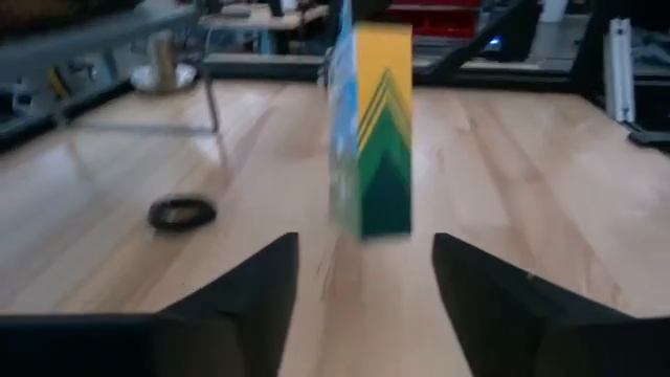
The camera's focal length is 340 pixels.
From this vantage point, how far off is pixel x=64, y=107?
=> Around 0.44 metres
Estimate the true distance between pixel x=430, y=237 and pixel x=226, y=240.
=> Around 0.15 metres
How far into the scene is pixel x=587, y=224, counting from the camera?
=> Around 0.27 metres
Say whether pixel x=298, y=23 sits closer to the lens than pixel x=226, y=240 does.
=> No
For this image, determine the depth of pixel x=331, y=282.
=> Around 0.22 metres
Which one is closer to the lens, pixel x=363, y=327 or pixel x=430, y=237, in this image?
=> Pixel x=363, y=327
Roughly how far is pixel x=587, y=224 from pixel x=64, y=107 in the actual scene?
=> Around 0.60 metres
